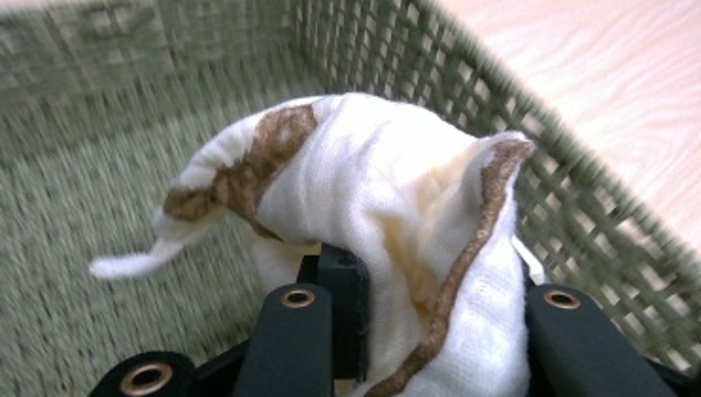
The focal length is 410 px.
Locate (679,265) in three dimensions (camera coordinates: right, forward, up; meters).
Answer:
(0.103, 0.123, -0.021)

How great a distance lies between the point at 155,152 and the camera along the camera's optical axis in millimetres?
263

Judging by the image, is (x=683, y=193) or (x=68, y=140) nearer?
(x=68, y=140)

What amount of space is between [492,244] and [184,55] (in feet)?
0.900

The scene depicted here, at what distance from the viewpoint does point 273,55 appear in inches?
12.28

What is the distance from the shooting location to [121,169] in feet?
0.834

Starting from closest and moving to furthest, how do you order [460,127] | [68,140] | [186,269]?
[460,127], [186,269], [68,140]

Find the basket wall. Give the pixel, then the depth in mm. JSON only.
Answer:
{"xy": [571, 216], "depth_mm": 151}

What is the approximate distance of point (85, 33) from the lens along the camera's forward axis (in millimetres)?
241

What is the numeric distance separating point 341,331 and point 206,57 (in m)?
0.264

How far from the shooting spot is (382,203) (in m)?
0.086

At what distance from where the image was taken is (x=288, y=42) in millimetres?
310

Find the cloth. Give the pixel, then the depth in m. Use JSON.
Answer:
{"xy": [393, 227], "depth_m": 0.086}

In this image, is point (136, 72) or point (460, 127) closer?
point (460, 127)

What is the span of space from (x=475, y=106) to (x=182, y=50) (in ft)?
0.673

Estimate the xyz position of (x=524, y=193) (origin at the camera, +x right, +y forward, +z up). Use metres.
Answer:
(0.072, 0.168, 0.002)

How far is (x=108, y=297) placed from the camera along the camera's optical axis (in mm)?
215

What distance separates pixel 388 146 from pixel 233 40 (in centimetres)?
24.0

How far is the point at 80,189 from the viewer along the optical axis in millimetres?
244
